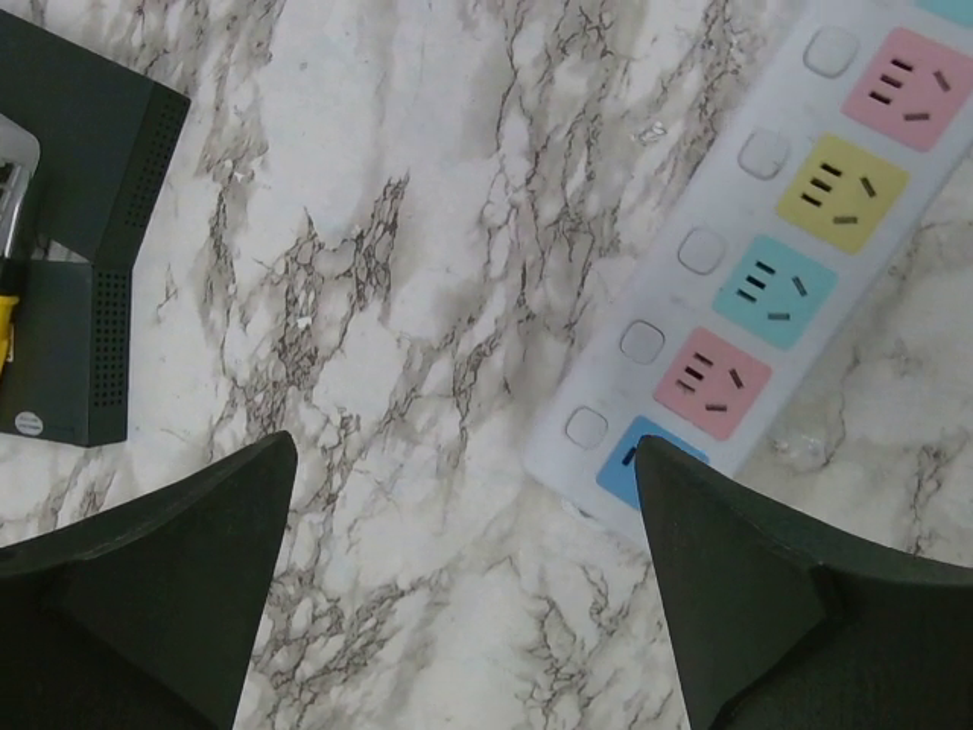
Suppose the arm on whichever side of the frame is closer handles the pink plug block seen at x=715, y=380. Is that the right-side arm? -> Yes.
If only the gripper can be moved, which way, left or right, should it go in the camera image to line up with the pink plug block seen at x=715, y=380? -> Right.
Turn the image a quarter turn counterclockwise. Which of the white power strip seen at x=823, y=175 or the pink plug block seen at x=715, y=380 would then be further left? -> The white power strip.
